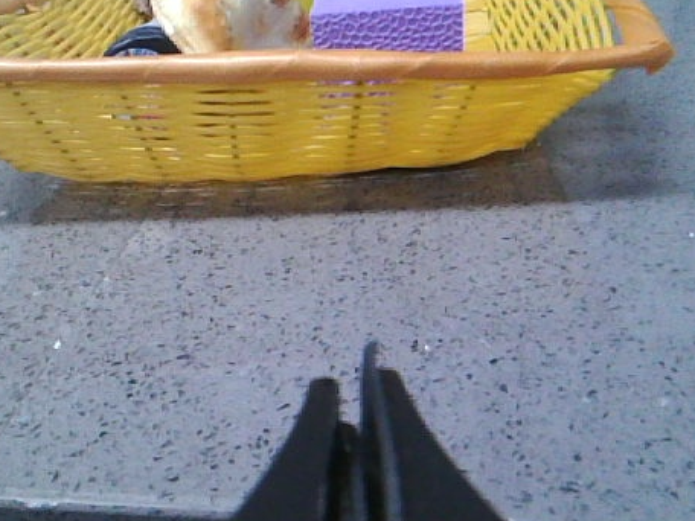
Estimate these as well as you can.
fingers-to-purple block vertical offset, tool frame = Up 4.7cm
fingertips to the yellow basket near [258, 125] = 18.2cm
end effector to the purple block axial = 20.3cm
